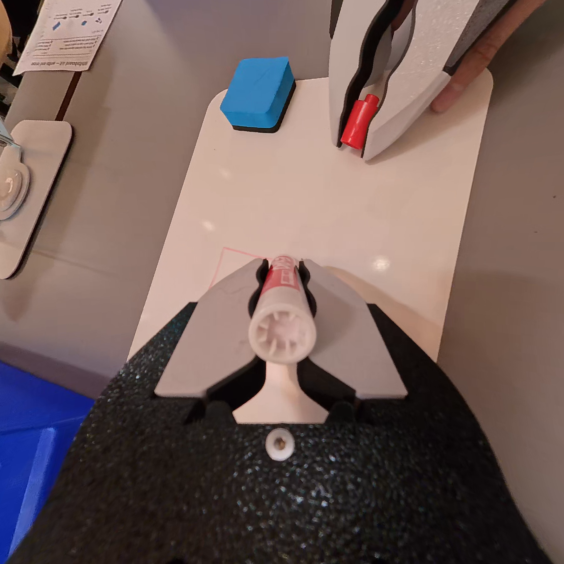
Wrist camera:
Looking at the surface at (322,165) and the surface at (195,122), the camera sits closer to the surface at (322,165).
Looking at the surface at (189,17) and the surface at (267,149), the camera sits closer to the surface at (267,149).
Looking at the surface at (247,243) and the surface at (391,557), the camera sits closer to the surface at (391,557).
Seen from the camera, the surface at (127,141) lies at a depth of 0.275 m.
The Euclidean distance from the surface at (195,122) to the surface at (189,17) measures 0.152 m.
